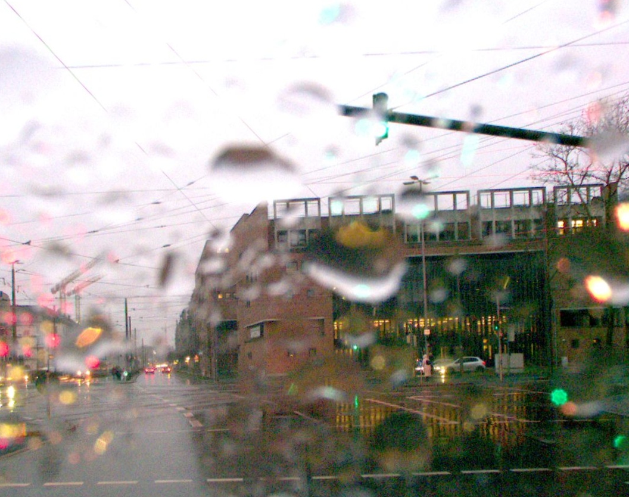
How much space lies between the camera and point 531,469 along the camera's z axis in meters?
7.68

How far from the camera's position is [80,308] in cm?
1058

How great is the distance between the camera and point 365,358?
211 feet

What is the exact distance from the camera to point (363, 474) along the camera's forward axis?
7.58 meters

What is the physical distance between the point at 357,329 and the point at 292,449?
161ft

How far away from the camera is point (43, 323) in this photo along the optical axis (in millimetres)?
10135

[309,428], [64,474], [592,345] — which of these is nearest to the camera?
[64,474]

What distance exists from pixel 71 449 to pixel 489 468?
716 centimetres

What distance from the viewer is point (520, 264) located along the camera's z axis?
47.4 metres

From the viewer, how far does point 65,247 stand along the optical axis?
415 inches

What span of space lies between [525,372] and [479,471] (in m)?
38.1

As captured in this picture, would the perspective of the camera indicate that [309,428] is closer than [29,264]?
No

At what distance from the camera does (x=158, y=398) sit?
179 ft

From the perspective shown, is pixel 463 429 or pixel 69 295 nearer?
pixel 69 295

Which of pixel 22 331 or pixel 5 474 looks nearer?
pixel 5 474

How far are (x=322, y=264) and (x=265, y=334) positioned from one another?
33.5 feet

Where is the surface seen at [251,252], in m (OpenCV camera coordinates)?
(-8.11, 0.56, 73.34)

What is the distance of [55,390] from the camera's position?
13981mm

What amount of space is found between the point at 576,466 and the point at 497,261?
5964 cm

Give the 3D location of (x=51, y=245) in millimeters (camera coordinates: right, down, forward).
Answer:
(-4876, -86, 10431)

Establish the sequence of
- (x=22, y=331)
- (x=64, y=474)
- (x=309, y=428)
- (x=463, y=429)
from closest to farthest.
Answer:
(x=64, y=474) < (x=22, y=331) < (x=309, y=428) < (x=463, y=429)

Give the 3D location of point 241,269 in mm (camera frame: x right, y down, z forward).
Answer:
(-10206, 2777, 79745)

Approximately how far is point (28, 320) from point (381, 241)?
195 feet
